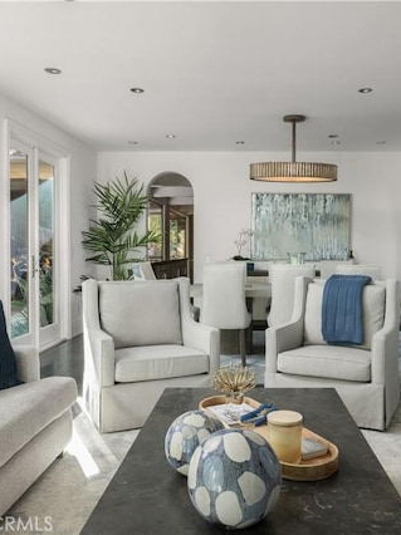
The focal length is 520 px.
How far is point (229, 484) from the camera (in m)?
1.36
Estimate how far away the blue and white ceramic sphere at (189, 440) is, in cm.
167.7
